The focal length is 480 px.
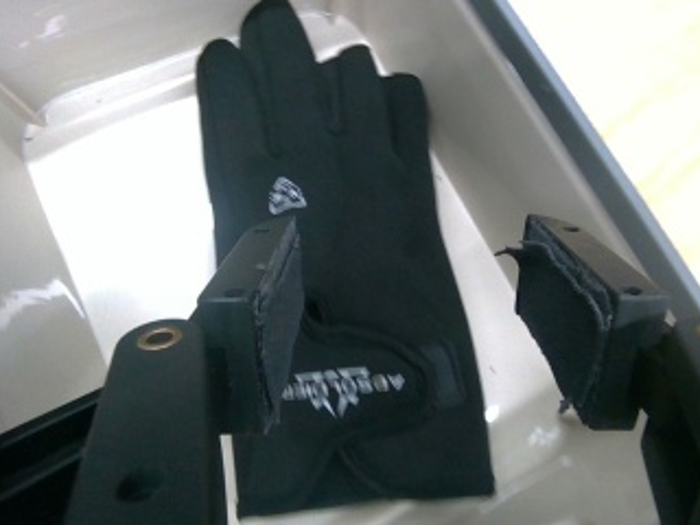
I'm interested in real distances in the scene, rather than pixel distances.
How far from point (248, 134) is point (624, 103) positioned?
20.8cm

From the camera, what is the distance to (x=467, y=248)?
0.722ft

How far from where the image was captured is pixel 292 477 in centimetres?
16.7

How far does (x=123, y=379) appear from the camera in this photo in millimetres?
65

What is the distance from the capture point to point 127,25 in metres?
0.209

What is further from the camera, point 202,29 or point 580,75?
point 580,75

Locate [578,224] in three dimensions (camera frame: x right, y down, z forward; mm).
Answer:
(79, -13, 159)

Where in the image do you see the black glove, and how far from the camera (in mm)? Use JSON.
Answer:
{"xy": [355, 274], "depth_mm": 183}

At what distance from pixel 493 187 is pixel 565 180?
4.5 cm

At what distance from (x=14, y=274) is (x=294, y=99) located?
122mm

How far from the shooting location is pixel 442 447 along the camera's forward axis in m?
0.174

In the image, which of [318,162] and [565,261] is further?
[318,162]

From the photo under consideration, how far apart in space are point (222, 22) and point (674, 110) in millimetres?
250

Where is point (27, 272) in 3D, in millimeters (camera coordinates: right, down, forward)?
(-112, 3, 170)

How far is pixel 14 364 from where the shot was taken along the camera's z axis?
0.452 feet

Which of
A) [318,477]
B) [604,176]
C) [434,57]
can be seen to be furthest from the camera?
[434,57]

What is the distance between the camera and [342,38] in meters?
0.243

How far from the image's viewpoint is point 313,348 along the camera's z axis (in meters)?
0.171
